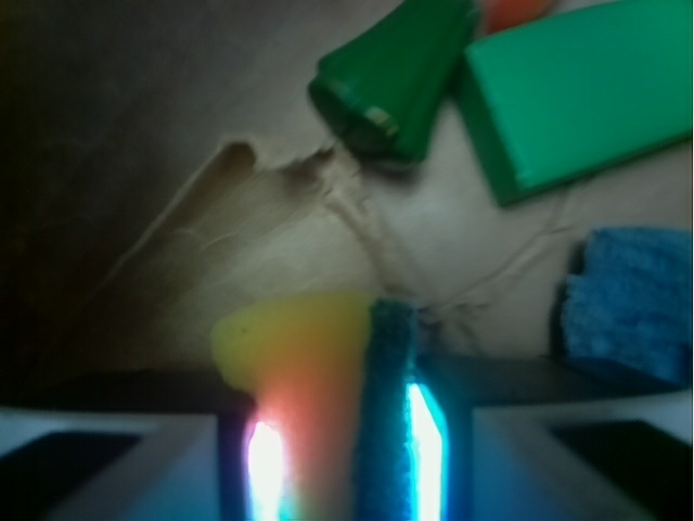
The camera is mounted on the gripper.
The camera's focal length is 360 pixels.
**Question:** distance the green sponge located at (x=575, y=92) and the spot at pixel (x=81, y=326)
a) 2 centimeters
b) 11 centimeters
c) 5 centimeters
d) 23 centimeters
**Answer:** b

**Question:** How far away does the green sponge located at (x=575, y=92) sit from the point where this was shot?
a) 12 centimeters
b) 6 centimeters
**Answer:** b

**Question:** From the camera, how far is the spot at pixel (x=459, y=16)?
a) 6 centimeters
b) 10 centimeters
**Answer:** a

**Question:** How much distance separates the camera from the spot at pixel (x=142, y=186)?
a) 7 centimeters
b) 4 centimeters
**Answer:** a

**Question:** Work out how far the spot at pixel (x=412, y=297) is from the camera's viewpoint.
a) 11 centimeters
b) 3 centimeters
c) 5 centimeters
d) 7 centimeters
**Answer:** d

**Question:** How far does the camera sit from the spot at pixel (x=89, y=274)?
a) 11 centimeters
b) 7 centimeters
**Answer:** b

